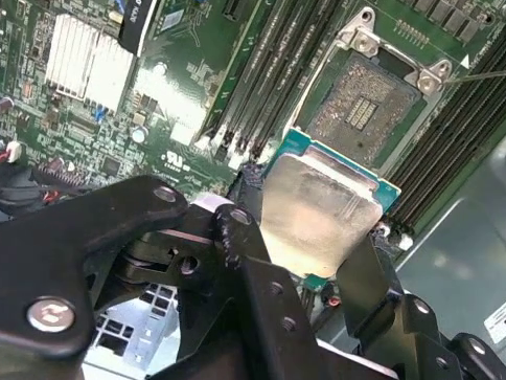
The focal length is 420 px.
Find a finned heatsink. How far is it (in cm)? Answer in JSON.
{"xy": [88, 65], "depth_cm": 24.2}
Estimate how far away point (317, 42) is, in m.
0.236
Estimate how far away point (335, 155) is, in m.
0.137
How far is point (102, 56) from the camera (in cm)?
23.9
